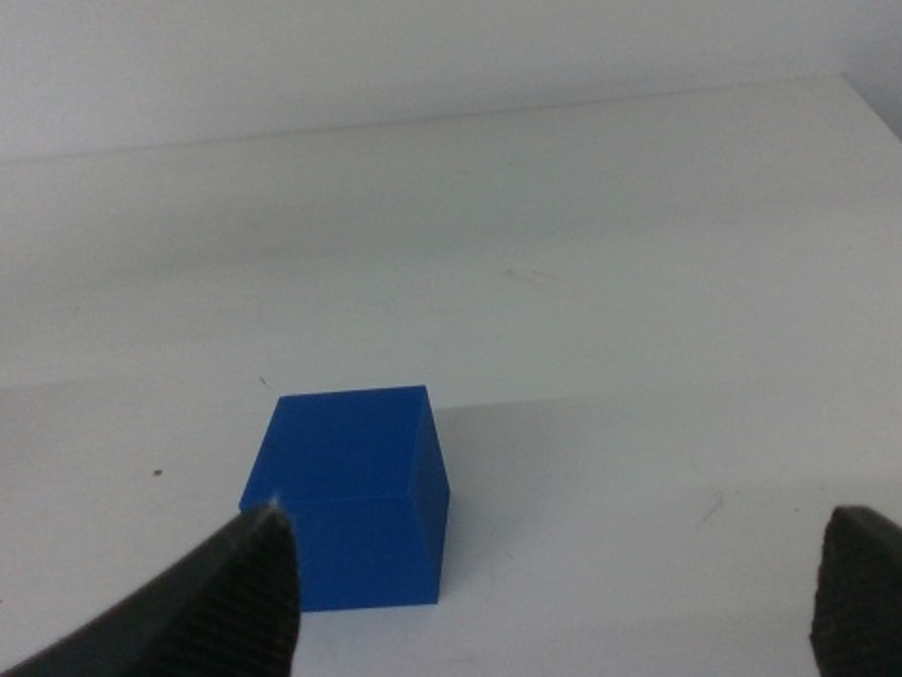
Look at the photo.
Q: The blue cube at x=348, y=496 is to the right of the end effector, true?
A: No
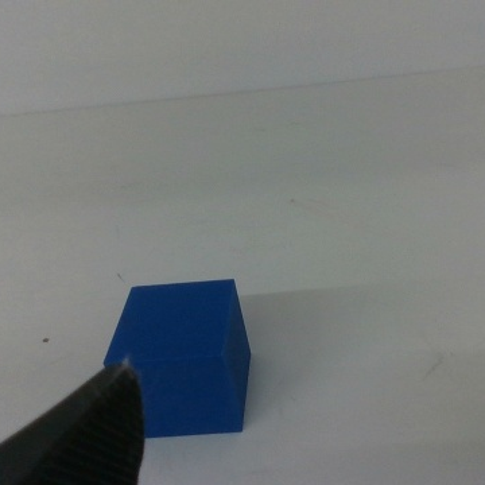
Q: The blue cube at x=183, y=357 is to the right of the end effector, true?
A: No
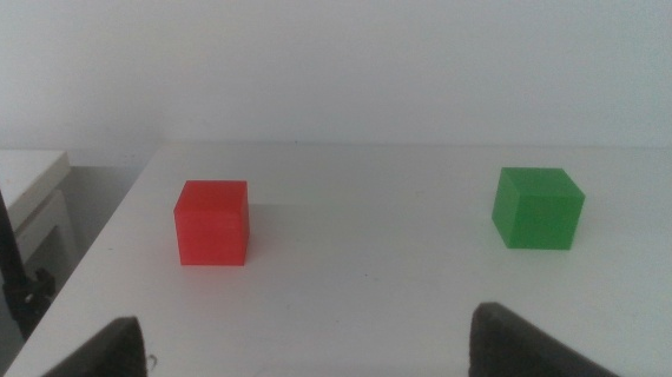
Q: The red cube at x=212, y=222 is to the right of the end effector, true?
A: No
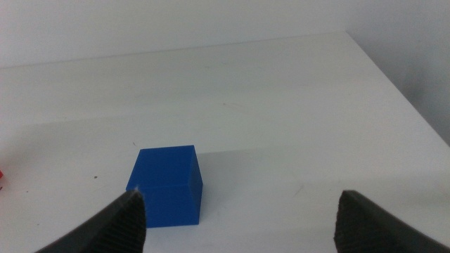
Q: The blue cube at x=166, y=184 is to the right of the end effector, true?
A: No
